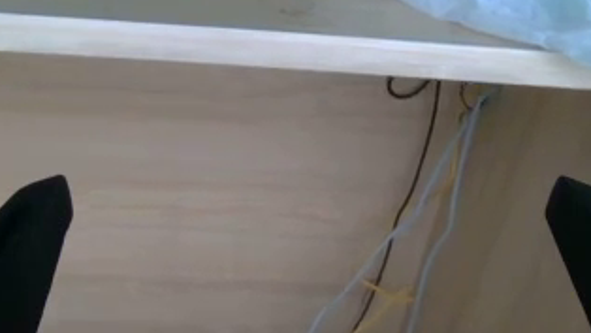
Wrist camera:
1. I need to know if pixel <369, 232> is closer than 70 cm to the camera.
no
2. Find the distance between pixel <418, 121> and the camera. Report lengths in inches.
roughly 33.9 in
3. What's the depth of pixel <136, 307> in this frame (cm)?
roughly 100.9 cm
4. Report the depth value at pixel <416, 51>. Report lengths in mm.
roughly 307 mm
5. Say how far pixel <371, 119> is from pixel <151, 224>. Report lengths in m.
roughly 0.364 m
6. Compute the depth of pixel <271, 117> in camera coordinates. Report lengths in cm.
roughly 84.4 cm
